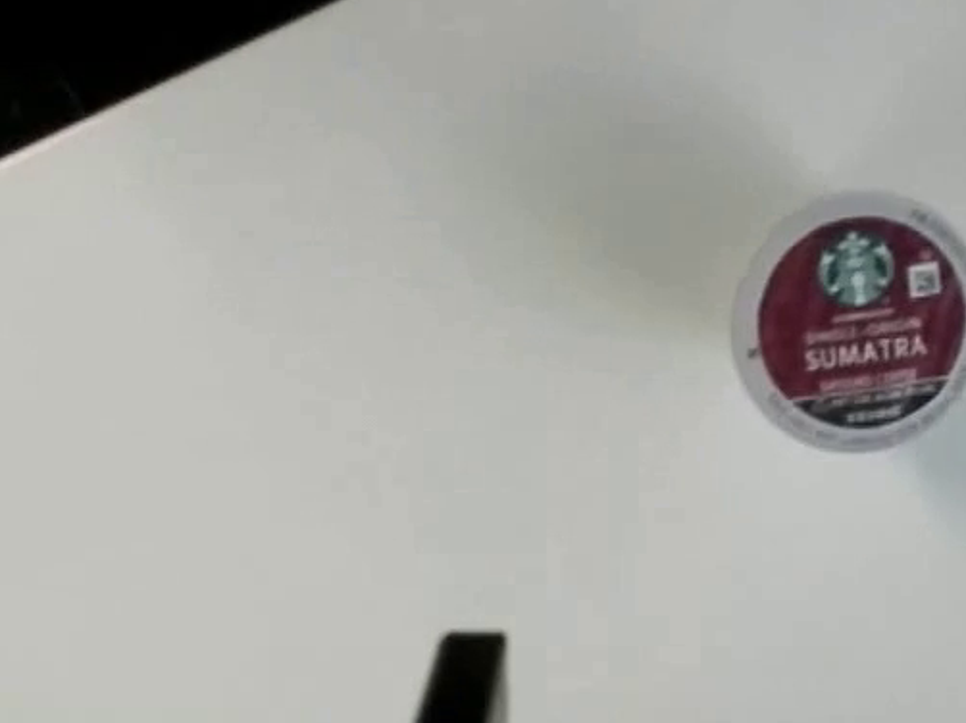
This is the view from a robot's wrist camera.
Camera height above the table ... 327mm
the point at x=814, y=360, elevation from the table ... 41mm
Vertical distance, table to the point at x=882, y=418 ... 40mm
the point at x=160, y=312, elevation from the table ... 0mm
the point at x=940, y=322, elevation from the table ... 41mm
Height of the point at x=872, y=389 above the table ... 41mm
